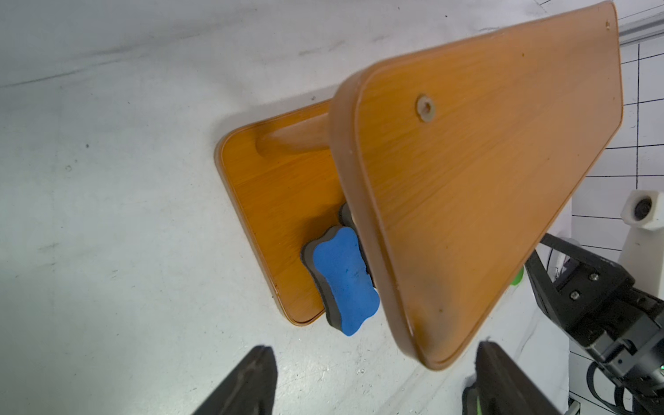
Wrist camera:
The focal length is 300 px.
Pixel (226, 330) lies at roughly 20.5 cm from the camera.
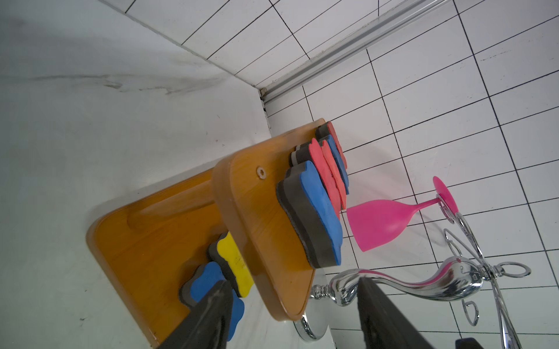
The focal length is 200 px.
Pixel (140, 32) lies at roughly 24.1 cm from the camera.
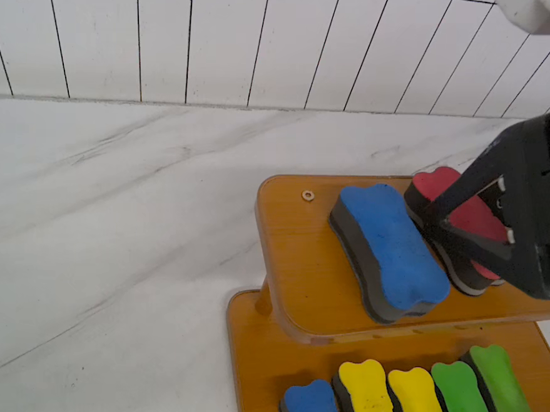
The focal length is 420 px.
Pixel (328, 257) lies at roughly 22.4 cm from the camera.
